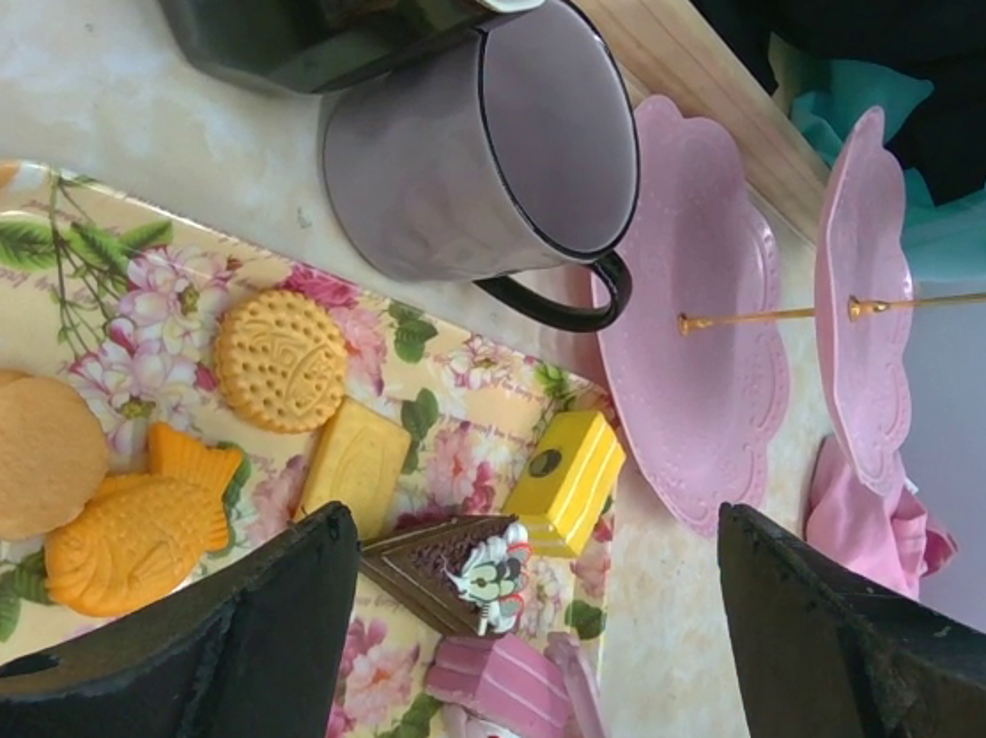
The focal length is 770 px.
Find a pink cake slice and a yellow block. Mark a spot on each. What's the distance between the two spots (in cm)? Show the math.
Pink cake slice: at (489, 676), depth ~ 29.7 cm
Yellow block: at (558, 499), depth ~ 33.6 cm
Gap in the image plane ~ 7.1 cm
Depth gap = 33.6 - 29.7 = 3.9 cm
Distance = sqrt(gap in the image plane**2 + depth gap**2) = sqrt(7.1**2 + 3.9**2) = 8.1 cm
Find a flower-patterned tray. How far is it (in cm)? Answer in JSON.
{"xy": [78, 287], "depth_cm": 21.5}
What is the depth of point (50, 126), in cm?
21.4
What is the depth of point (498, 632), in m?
0.288
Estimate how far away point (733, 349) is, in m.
0.534
